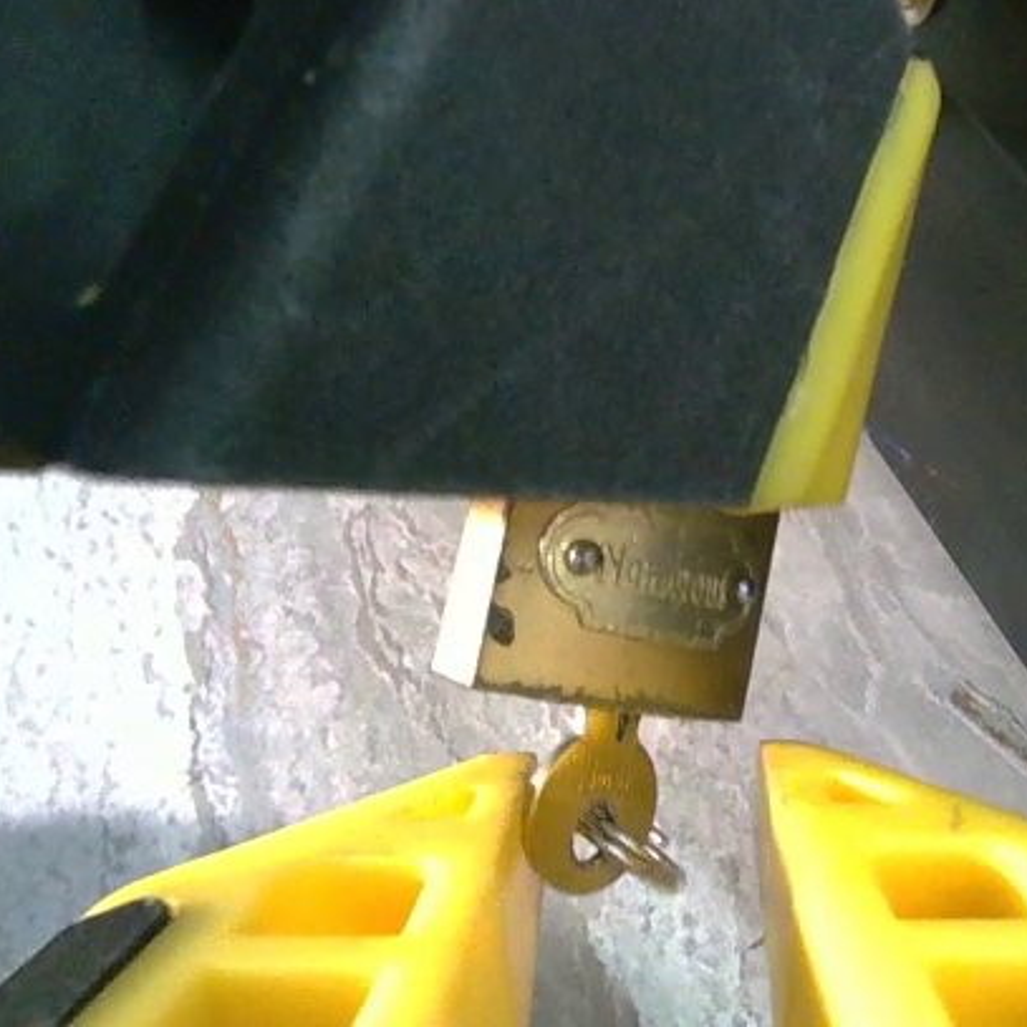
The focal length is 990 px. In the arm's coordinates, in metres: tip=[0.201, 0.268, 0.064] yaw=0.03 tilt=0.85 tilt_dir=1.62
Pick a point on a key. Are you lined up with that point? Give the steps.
Key: at (584, 803)
Going straight down, the gripper lands at: (652, 795)
Gap right in the image ≈ -0.006 m
Gap up in the image ≈ -0.001 m
Image right, in the arm's axes = (cos(yaw), sin(yaw)) = (cos(0.03), sin(0.03)) = (1.000, 0.030)
Image up, in the arm's axes = (-sin(yaw), cos(yaw)) = (-0.030, 1.000)
Move = gap right * image right + gap up * image up = -0.006 * (1.000, 0.030) + (-0.001) * (-0.030, 1.000) = (-0.006, -0.001) m
New position = tip + move = (0.201, 0.268) + (-0.006, -0.001) = (0.195, 0.267) m
Length of the move = sqrt((-0.006)^2 + (-0.001)^2) = 0.006 m
Lined up (within 0.02 m)? 0.006 < 0.02, so yes
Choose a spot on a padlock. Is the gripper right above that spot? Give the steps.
Padlock: at (619, 606)
Going straight down, the gripper lands at: (652, 795)
Gap right in the image ≈ -0.002 m
Gap up in the image ≈ 0.014 m
Image right, in the arm's axes = (cos(yaw), sin(yaw)) = (cos(0.03), sin(0.03)) = (1.000, 0.030)
Image up, in the arm's axes = (-sin(yaw), cos(yaw)) = (-0.030, 1.000)
Move = gap right * image right + gap up * image up = -0.002 * (1.000, 0.030) + 0.014 * (-0.030, 1.000) = (-0.002, 0.014) m
New position = tip + move = (0.201, 0.268) + (-0.002, 0.014) = (0.199, 0.282) m
Length of the move = sqrt((-0.002)^2 + 0.014^2) = 0.014 m
Lined up (within 0.02 m)? 0.014 < 0.02, so yes
